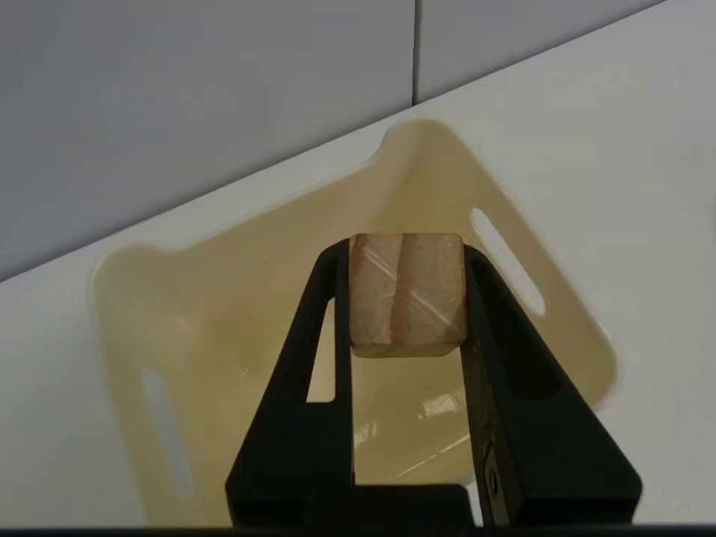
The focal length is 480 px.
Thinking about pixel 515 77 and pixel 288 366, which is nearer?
pixel 288 366

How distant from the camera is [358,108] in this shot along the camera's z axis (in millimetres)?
299

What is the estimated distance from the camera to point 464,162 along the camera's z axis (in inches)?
11.67

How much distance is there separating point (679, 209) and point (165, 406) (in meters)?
0.303

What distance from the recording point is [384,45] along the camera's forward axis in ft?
0.870

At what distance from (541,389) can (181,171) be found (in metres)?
0.249

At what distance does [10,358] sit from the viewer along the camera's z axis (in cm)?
26.6

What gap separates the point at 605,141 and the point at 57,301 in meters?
0.342

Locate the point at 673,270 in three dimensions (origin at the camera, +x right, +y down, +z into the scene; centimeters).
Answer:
(16.9, 0.1, 25.6)

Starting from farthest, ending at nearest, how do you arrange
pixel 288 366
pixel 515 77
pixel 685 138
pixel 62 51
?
1. pixel 515 77
2. pixel 685 138
3. pixel 62 51
4. pixel 288 366

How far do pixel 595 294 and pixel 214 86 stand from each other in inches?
8.81

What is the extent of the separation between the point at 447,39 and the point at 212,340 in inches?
8.64

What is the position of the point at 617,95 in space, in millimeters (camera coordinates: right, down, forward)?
(168, -112, 310)

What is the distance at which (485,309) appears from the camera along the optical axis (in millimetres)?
102

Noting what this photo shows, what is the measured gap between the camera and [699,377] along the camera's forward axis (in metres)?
0.231

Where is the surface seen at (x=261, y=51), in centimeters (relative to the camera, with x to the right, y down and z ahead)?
(-4.7, -10.5, 23.4)

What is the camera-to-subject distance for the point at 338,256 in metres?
0.118

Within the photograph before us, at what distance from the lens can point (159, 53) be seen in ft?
0.696

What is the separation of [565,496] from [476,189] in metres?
0.240

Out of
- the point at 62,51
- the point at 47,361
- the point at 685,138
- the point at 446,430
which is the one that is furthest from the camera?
the point at 685,138

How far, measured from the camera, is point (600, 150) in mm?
292

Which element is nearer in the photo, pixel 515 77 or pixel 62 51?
pixel 62 51
